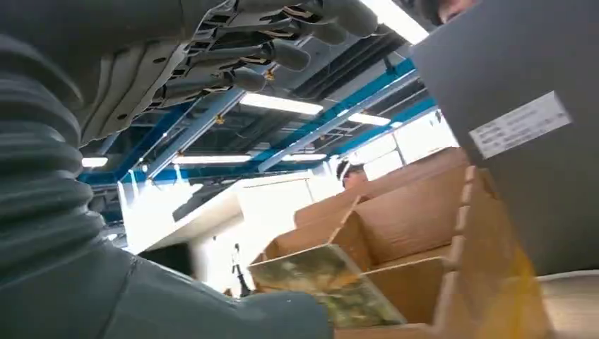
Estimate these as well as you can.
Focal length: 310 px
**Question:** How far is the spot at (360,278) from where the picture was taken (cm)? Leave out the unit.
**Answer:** 10.8

